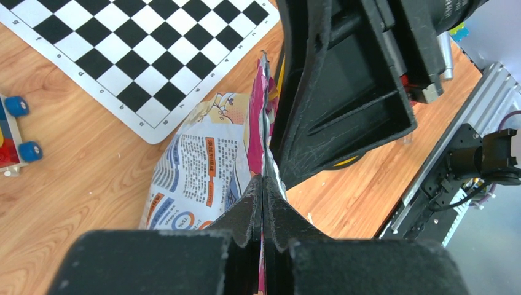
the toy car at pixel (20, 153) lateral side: left
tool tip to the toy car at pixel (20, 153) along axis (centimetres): 13
